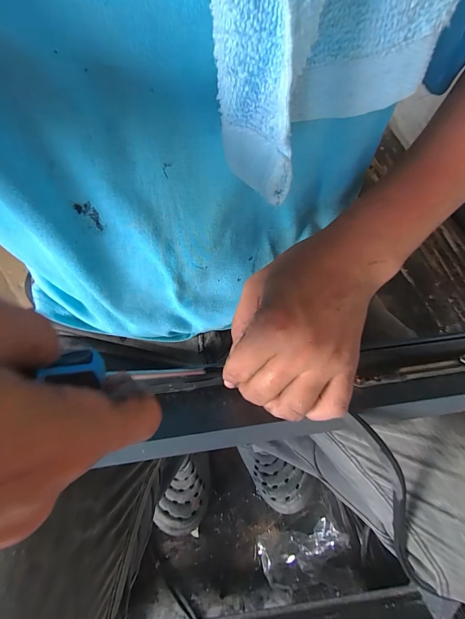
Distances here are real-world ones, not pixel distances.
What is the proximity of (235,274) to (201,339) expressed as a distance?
7.2 cm

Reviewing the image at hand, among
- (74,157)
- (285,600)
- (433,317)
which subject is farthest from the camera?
(433,317)

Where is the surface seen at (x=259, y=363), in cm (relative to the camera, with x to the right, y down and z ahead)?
(1.7, 3.4, 19.4)

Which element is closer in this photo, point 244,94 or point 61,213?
point 244,94

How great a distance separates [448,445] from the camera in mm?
250

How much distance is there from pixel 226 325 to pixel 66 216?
0.469ft

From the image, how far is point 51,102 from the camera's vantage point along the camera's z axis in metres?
0.138

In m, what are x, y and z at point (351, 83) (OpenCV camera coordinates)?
(0.053, -0.101, 0.139)

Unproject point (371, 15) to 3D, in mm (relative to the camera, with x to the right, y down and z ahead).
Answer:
(53, -113, 119)

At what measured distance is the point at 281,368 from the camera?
18.8cm

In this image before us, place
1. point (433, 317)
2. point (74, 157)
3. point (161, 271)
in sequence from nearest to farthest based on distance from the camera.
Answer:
point (74, 157) < point (161, 271) < point (433, 317)

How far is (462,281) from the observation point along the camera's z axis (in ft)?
2.290

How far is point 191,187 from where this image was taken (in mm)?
187

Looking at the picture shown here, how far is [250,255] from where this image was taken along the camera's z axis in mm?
243

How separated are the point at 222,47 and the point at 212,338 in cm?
20.9

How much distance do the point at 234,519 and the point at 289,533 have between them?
0.100m

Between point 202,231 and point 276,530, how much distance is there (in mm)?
573

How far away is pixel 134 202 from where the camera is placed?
0.181 m

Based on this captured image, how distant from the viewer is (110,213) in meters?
0.183

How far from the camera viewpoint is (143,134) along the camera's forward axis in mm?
161

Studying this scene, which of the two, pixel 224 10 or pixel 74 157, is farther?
pixel 74 157

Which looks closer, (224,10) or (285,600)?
(224,10)

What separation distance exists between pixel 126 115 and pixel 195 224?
70 millimetres
